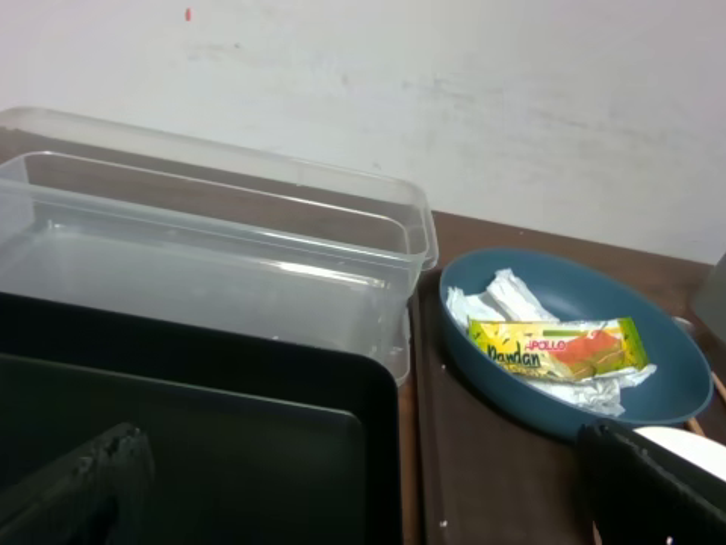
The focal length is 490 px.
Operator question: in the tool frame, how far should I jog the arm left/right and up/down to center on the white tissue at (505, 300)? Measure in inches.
4.7 right, 4.9 down
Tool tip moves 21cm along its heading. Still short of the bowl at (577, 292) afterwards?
yep
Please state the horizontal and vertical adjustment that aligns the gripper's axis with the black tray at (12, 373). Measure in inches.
8.2 left, 4.3 down
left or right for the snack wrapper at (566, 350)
right
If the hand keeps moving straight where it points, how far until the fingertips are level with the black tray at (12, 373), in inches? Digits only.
6.4
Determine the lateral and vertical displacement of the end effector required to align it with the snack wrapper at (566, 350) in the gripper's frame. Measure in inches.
6.1 right, 5.6 down
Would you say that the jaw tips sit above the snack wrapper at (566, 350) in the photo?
nope
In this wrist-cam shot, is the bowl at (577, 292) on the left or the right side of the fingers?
right
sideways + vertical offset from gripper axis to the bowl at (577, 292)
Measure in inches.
7.7 right, 5.4 down
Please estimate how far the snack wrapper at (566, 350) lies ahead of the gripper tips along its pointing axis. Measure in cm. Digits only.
23.7
